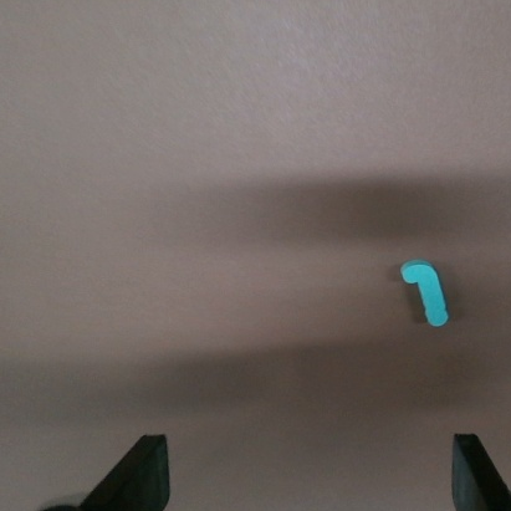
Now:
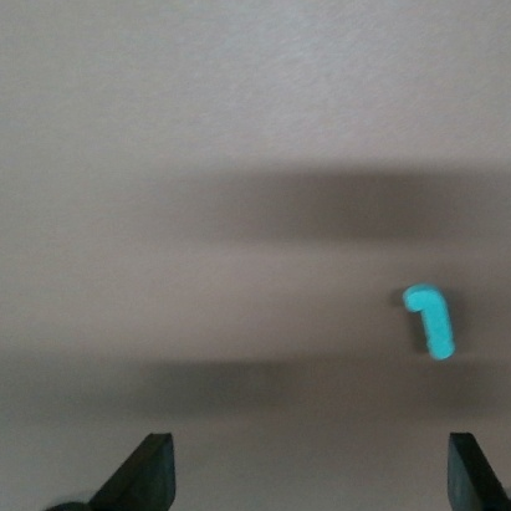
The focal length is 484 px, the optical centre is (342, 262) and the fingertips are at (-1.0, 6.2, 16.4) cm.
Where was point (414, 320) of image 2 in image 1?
[411, 291]
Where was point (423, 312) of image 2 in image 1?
[419, 284]
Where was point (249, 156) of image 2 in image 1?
[256, 153]
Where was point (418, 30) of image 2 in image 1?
[399, 33]
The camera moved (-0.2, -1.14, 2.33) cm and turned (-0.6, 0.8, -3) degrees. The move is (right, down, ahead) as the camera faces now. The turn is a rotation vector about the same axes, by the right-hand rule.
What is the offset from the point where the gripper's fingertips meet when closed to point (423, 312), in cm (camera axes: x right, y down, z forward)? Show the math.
In image 1: (419, 284)
Lens distortion: small
With the camera's turn undone = (419, 284) rotated by (0.6, -0.8, 3) degrees = (411, 283)
Disparity in y = 283 - 312 = -29 px
Pixels from centre = 283 - 262 = 21 px
Depth = (focal length * move down - pixels from centre * move ahead) / disparity = (484 * (-1.14) - 21 * 2.33) / (-29) = (-551.76 - 48.93) / (-29) = -600.69 / (-29) = 20.7 cm
Right of the camera = (x - centre x) * depth / focal length = (423 - 342) * 20.7 / 484 = 3.5 cm
Down from the camera = (y - centre y) * depth / focal length = (312 - 262) * 20.7 / 484 = 2.1 cm
From the fingertips = (right, down, depth) - fingertips = (3.5, 2.1, 20.7) - (-1.0, 6.2, 16.4) = (4.5, -4.1, 4.3) cm
Between the fingers? no
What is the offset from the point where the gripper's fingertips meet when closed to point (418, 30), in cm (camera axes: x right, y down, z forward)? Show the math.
In image 1: (399, 33)
Lens distortion: small
With the camera's turn undone = (399, 33) rotated by (0.6, -0.8, 3) degrees = (404, 30)
Disparity in x = 404 - 418 = -14 px
Pixels from centre = 404 - 342 = 62 px
Depth = (focal length * move right - pixels from centre * move ahead) / disparity = (484 * (-0.2) - 62 * 2.33) / (-14) = (-96.8 - 144.46) / (-14) = -241.26 / (-14) = 17.2 cm
Right of the camera = (x - centre x) * depth / focal length = (418 - 342) * 17.2 / 484 = 2.7 cm
Down from the camera = (y - centre y) * depth / focal length = (30 - 262) * 17.2 / 484 = -8.2 cm
From the fingertips = (right, down, depth) - fingertips = (2.7, -8.2, 17.2) - (-1.0, 6.2, 16.4) = (3.7, -14.4, 0.8) cm
Between the fingers? no
